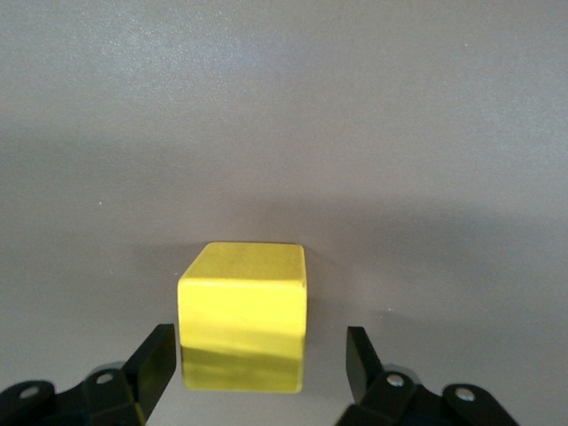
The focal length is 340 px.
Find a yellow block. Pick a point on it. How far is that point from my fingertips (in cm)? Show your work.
Where the fingertips would meet: pixel (263, 339), depth ≈ 16.4 cm
Yellow block: pixel (243, 290), depth ≈ 13.0 cm
Forward = object depth − fingertip depth = 13.0 − 16.4 = -3.4 cm
Right of the fingertips ≈ -0.5 cm
Down from the fingertips ≈ -3.1 cm
Straight-line distance = √(forward² + right² + down²) = √((-3.4)² + (-0.5)² + (-3.1)²) = 4.6 cm
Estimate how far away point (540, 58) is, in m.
0.154
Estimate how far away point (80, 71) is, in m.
0.160
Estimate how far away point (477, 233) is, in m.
0.172
